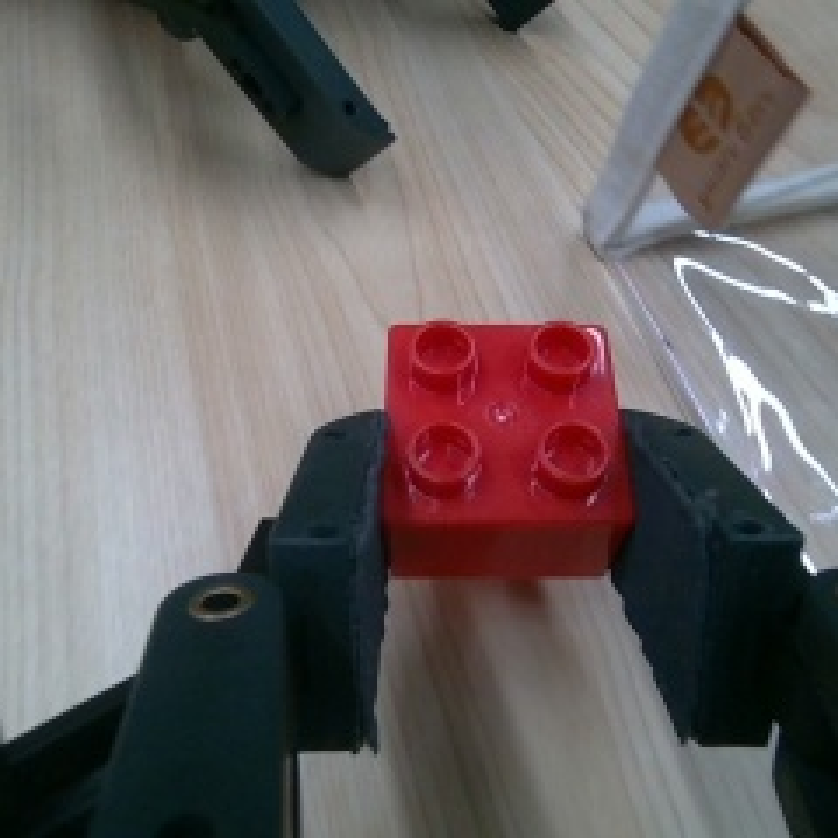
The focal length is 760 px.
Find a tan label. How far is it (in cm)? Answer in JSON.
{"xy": [752, 96], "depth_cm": 11.6}
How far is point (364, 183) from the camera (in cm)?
17.9
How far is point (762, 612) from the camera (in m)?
0.07
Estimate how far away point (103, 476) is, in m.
0.14
